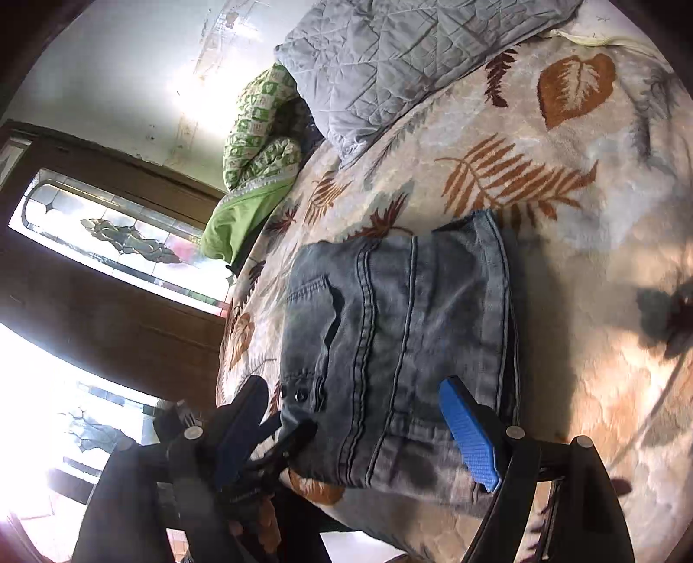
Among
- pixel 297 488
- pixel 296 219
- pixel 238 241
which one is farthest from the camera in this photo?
pixel 238 241

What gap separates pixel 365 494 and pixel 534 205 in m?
0.278

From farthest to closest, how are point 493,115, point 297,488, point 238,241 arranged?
point 238,241, point 297,488, point 493,115

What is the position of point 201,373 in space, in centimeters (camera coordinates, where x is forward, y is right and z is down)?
(98.0, -64.0, 28.6)

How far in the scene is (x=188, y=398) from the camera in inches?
36.33

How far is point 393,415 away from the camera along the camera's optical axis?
0.513ft

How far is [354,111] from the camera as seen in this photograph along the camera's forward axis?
0.364 meters

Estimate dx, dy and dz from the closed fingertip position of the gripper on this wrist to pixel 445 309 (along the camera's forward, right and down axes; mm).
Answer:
(27, 56, -34)

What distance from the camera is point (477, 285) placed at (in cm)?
14.8

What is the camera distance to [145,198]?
899 millimetres

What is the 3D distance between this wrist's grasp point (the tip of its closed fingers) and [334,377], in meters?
0.075

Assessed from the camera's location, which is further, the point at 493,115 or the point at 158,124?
the point at 158,124

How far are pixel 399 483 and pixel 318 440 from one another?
7.8 cm

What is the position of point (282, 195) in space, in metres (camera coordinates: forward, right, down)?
(0.635, -0.179, -0.285)

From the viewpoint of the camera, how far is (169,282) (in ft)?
3.147

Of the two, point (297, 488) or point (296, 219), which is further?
point (296, 219)

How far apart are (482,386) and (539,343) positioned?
0.159 feet

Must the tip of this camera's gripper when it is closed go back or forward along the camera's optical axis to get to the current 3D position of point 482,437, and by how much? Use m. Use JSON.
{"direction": "back", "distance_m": 0.059}

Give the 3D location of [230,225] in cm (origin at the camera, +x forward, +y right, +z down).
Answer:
(68.7, -34.9, -23.0)

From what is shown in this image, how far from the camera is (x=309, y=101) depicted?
411 millimetres

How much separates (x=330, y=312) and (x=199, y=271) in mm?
1076

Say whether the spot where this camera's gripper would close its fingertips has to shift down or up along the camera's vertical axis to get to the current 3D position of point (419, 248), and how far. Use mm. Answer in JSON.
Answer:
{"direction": "up", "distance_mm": 77}

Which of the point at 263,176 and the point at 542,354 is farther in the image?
the point at 263,176

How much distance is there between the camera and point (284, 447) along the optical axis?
0.194m

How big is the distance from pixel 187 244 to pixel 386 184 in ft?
3.498

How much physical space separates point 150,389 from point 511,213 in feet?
4.006

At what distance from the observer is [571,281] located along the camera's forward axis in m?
0.124
